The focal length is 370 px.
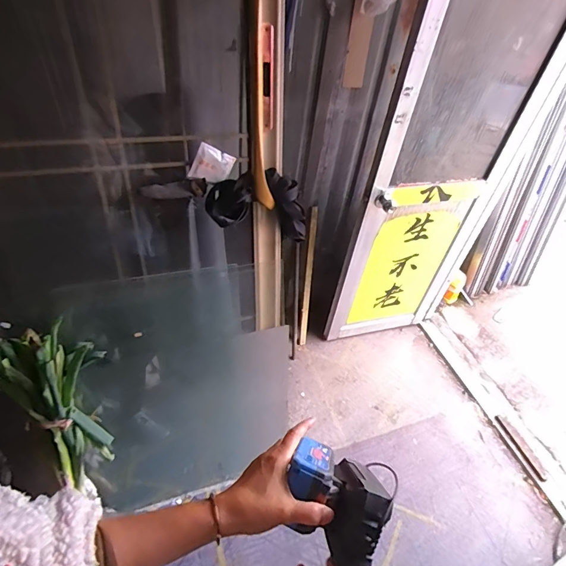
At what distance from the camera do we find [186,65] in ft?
3.20

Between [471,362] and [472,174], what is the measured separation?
1.04 metres

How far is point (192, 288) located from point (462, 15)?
39.80 inches

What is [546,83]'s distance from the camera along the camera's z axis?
46.82 inches

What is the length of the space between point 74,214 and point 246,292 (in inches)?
22.13

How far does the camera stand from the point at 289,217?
104.1cm

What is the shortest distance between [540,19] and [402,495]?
1645mm

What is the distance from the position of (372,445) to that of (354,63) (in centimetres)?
148.2

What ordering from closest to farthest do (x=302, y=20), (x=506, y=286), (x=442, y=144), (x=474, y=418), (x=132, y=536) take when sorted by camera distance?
(x=132, y=536)
(x=302, y=20)
(x=442, y=144)
(x=474, y=418)
(x=506, y=286)

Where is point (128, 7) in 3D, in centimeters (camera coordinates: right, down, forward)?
(-36.9, -66.0, 89.8)

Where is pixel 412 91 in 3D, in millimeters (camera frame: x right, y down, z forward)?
(372, -549, 1074)

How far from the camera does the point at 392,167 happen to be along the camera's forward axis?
4.127 ft

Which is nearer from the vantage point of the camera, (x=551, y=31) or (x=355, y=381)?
(x=551, y=31)

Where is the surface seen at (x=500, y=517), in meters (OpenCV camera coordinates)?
(0.841, 0.906, 1.448)

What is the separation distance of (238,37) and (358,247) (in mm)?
830

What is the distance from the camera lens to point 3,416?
136.0 cm

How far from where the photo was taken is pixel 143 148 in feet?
2.90

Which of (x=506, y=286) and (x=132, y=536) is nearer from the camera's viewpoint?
(x=132, y=536)

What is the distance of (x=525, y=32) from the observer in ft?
3.48

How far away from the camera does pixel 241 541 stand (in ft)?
4.30

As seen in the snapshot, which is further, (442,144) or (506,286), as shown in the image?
(506,286)

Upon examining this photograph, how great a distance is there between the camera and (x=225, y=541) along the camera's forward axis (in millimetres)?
1307

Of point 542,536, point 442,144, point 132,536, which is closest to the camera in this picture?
point 132,536
